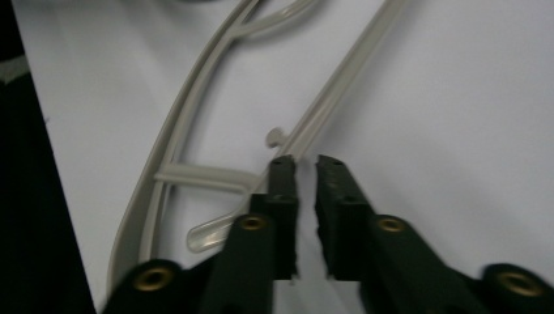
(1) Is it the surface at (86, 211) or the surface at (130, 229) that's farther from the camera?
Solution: surface at (86, 211)
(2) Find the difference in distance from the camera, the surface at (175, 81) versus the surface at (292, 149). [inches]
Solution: 2.0
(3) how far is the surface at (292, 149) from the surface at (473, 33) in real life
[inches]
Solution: 5.9
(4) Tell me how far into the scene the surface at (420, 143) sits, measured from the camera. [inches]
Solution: 5.9
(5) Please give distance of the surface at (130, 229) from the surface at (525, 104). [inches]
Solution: 8.5
